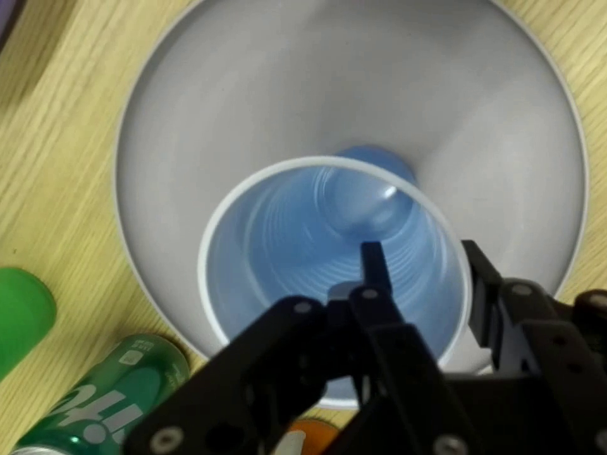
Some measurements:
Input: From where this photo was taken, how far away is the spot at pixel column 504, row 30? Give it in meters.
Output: 0.231 meters
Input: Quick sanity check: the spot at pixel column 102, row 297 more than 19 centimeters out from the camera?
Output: yes
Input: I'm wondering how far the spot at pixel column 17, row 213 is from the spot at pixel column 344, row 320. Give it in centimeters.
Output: 26.4 centimeters
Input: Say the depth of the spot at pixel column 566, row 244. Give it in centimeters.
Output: 25.8 centimeters
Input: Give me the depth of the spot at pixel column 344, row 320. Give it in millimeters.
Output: 124 millimeters
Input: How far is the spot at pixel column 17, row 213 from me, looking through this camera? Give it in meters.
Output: 0.304 meters
